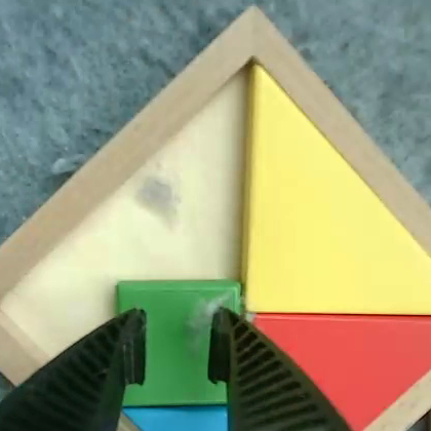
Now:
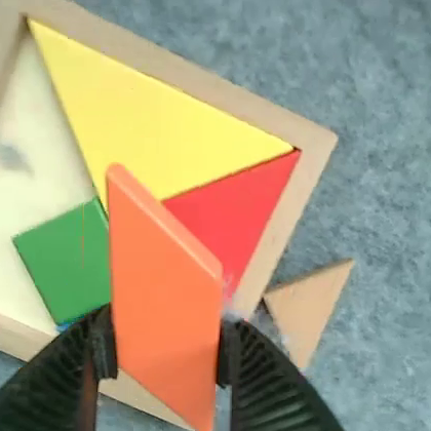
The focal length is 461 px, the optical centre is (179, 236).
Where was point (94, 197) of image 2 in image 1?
[236, 282]
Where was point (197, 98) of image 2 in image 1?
[398, 217]
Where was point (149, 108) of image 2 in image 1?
[342, 207]
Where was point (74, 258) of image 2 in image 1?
[184, 340]
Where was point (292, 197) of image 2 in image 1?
out of view
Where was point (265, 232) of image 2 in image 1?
[408, 392]
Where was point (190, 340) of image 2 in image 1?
out of view
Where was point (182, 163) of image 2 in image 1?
[352, 281]
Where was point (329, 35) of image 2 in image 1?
out of view
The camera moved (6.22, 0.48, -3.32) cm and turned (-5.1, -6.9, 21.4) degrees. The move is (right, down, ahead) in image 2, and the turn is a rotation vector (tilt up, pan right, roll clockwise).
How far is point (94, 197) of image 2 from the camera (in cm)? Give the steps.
Same point in image 1: (236, 282)
Lens distortion: small
With the camera's turn undone = (236, 282) rotated by (5.1, 6.9, -21.4) degrees = (298, 207)
Shift in x = 298 - 94 = 204 px
Pixels from centre = 298 - 179 = 119 px
Depth = (focal length × move right - pixels from centre × move ahead) / shift = (461 × 6.22 - 119 × (-3.32)) / 204 = (2867.42 - (-395.08)) / 204 = 3262.5 / 204 = 16.0 cm
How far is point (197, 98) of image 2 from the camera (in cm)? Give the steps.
Same point in image 1: (398, 217)
Lens distortion: small
With the camera's turn undone = (398, 217) rotated by (5.1, 6.9, -21.4) degrees = (441, 78)
Shift in x = 441 - 197 = 244 px
Pixels from centre = 441 - 179 = 262 px
Depth = (focal length × move right - pixels from centre × move ahead) / shift = (461 × 6.22 - 262 × (-3.32)) / 244 = (2867.42 - (-869.84)) / 244 = 3737.26 / 244 = 15.3 cm
